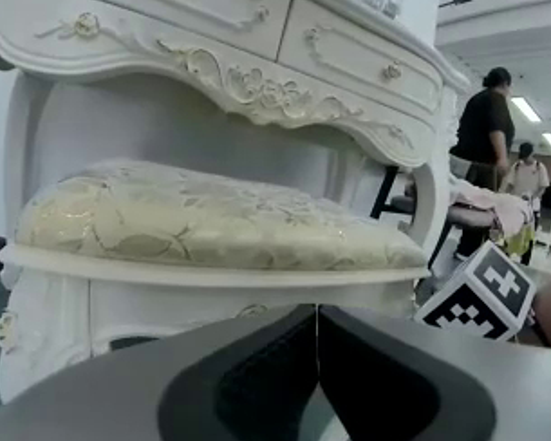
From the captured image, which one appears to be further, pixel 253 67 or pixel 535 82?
pixel 535 82

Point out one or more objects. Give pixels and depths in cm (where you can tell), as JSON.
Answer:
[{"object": "stool", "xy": [212, 226]}, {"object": "white dressing table", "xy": [212, 9], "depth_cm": 29.4}]

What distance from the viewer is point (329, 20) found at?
0.357 meters

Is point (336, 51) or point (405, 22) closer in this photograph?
point (336, 51)

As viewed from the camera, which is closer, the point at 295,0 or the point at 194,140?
the point at 295,0

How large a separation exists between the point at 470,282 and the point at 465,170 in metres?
1.077

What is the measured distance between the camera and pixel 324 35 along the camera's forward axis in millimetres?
363

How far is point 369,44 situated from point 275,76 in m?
0.193

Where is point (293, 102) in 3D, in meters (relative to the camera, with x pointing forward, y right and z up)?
(0.378, 0.024, 0.174)

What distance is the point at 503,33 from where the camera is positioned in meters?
1.993

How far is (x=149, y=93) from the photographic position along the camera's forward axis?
2.091ft

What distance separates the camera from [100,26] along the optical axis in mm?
242

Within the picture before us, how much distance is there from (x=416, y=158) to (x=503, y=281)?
371 mm

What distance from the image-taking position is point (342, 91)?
0.403 metres

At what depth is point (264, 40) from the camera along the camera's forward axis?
13.34 inches

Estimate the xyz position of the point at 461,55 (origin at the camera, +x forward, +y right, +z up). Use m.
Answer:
(2.972, 2.707, 2.383)

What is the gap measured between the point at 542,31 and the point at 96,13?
3.717 meters

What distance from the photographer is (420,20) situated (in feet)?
3.052
